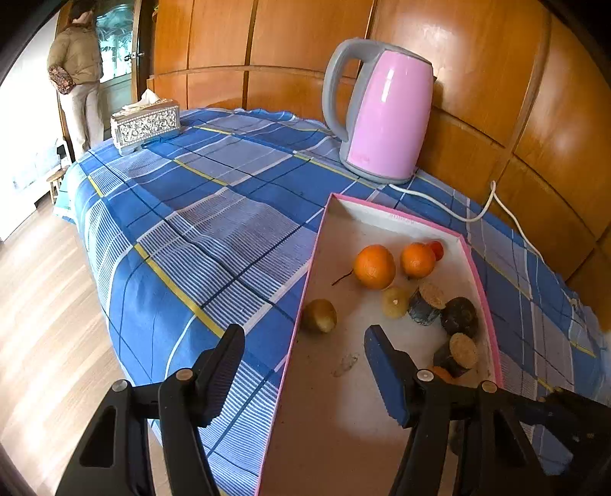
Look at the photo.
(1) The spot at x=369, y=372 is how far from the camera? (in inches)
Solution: 6.4 in
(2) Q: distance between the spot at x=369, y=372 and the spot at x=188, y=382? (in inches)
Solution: 5.4 in
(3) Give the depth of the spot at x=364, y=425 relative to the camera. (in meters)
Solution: 0.135 m
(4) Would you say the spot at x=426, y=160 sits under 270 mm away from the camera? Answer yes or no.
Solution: no
